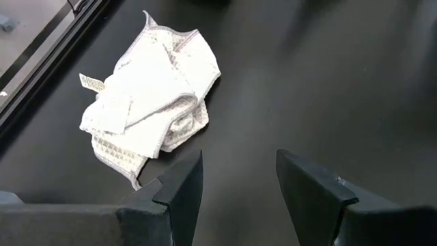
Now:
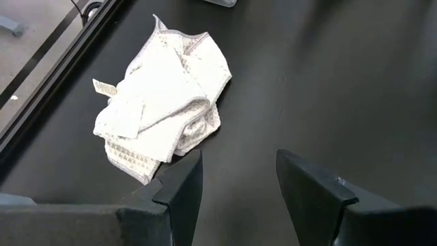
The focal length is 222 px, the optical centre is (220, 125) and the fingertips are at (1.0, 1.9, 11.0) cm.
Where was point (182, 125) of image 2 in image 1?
[169, 121]
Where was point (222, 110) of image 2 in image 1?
[211, 107]
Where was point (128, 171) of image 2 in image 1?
[114, 167]
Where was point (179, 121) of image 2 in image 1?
[166, 117]
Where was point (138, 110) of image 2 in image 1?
[126, 105]
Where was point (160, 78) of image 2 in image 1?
[148, 74]
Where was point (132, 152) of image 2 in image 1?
[119, 147]
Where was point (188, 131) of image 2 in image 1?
[175, 127]
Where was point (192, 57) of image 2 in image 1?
[181, 53]
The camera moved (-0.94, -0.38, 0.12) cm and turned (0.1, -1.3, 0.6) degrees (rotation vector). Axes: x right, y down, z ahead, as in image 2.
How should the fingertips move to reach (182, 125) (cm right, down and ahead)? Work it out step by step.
Match in image 1: (169, 121)
Lens distortion: small
Without the rotation = (169, 121) rotated by (-0.1, 1.3, -0.6) degrees = (174, 122)
Parallax in x = 174 - 182 = -8 px, too small to triangulate
Estimated depth ≈ 25.6 cm
Right of the camera = (x - centre x) · depth / focal length = (182 - 220) · 25.6 / 222 = -4.4 cm
Down from the camera = (y - centre y) · depth / focal length = (125 - 125) · 25.6 / 222 = 0.0 cm
From the fingertips = (right, down, depth) - fingertips = (-4.4, 0.0, 25.6) - (1.0, 1.9, 11.0) = (-5.4, -1.9, 14.6) cm
Between the fingers? no
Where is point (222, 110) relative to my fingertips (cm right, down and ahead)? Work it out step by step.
Match in image 1: (211, 107)
Lens distortion: small
Without the rotation = (211, 107) rotated by (-0.1, 1.3, -0.6) degrees = (216, 107)
Parallax in x = 216 - 222 = -6 px, too small to triangulate
Estimated depth ≈ 31.6 cm
Right of the camera = (x - centre x) · depth / focal length = (222 - 220) · 31.6 / 222 = 0.3 cm
Down from the camera = (y - centre y) · depth / focal length = (110 - 125) · 31.6 / 222 = -2.1 cm
From the fingertips = (right, down, depth) - fingertips = (0.3, -2.1, 31.6) - (1.0, 1.9, 11.0) = (-0.7, -4.0, 20.6) cm
Between the fingers? no
